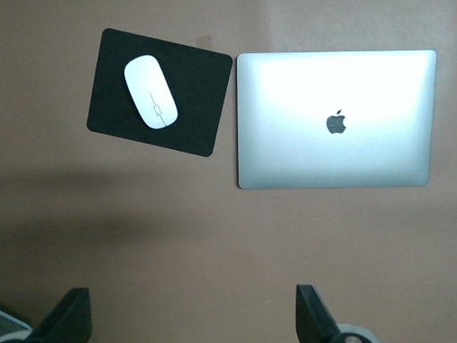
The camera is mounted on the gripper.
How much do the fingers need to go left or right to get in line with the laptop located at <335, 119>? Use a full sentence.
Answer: Lining my fingers up with the laptop located at <335, 119> takes a sideways move of 19.3 centimeters to the right.
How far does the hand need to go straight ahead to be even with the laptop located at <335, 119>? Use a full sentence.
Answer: Along where the gripper points, the separation between its tips and the laptop located at <335, 119> is 38.6 centimeters.
